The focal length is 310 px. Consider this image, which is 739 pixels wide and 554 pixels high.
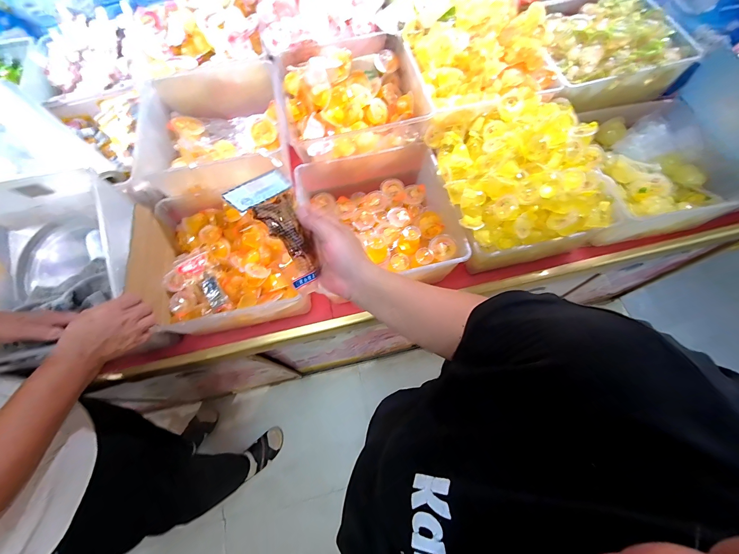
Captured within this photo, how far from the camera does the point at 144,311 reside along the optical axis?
51.3 cm

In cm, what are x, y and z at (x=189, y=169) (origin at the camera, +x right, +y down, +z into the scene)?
(-34.0, -20.3, 58.6)

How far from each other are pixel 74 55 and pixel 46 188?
20.27 inches

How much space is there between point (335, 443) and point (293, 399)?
9.59 inches

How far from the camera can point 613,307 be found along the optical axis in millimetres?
1389

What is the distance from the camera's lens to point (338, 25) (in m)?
0.750

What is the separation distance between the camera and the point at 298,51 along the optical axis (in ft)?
2.387

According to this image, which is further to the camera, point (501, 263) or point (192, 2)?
point (192, 2)

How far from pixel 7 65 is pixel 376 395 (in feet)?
4.863

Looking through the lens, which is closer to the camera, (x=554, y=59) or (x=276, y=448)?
(x=554, y=59)

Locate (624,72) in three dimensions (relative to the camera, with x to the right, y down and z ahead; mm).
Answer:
(534, -429, 652)

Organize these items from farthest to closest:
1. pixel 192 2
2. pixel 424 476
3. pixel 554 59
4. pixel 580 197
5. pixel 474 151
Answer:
pixel 192 2
pixel 554 59
pixel 474 151
pixel 580 197
pixel 424 476

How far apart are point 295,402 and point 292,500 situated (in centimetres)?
33.9

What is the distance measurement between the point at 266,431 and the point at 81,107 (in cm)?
113.5

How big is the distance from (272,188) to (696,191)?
0.918m

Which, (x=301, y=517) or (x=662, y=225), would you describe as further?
(x=301, y=517)

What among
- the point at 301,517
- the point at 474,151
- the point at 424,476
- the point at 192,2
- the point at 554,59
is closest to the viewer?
the point at 424,476

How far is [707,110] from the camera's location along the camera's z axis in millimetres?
737

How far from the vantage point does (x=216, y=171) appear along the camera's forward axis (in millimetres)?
621

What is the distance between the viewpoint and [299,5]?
761mm

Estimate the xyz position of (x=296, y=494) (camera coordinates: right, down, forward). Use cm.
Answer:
(-27.5, 81.8, 116.4)

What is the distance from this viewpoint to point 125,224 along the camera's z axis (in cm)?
55.7

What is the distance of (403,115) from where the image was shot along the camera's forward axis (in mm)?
739
